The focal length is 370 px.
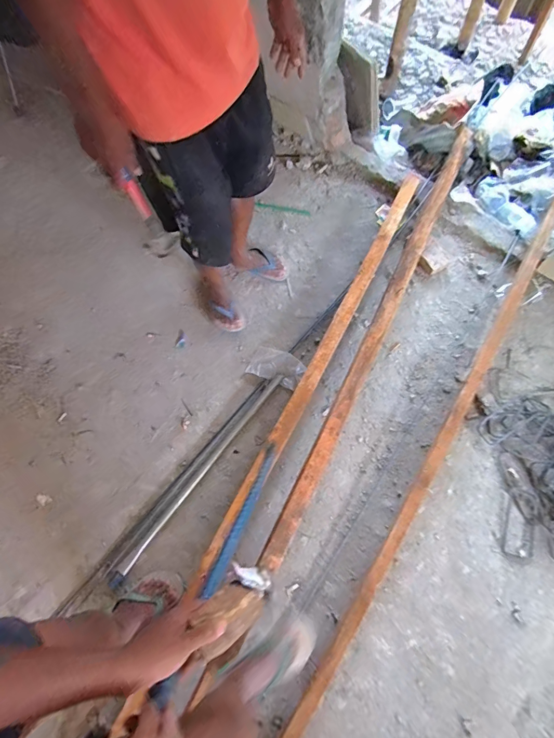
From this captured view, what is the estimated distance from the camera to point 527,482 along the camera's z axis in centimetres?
119.0

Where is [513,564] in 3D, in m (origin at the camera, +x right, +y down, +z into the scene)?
(0.710, 0.589, 1.124)

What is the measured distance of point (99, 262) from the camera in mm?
1574

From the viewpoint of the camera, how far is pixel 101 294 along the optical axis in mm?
1521

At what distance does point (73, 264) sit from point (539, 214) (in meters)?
1.927

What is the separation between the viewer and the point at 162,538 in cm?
117.9

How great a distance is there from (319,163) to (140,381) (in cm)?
121.3

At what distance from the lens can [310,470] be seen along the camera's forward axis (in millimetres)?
1136

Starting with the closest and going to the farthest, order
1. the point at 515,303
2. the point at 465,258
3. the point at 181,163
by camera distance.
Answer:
the point at 181,163
the point at 515,303
the point at 465,258

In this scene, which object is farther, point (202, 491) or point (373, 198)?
point (373, 198)

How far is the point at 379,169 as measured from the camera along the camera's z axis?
5.119ft

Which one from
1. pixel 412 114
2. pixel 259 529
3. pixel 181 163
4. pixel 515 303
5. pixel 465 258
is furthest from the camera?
pixel 412 114

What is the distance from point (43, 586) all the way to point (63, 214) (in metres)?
1.529

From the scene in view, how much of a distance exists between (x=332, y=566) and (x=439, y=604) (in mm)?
327

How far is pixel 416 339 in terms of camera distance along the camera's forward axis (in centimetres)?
136.4

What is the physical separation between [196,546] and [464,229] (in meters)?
1.510

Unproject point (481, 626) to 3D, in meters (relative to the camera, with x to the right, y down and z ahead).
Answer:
(0.589, 0.741, 1.078)

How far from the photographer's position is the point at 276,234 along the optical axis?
1.560 m

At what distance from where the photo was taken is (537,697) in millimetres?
1015

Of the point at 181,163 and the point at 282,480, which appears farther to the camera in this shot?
the point at 282,480

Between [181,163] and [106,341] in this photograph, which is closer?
[181,163]

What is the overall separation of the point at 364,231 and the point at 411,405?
2.437 ft

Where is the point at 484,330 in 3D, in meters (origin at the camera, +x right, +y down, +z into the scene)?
(0.754, -0.139, 1.360)
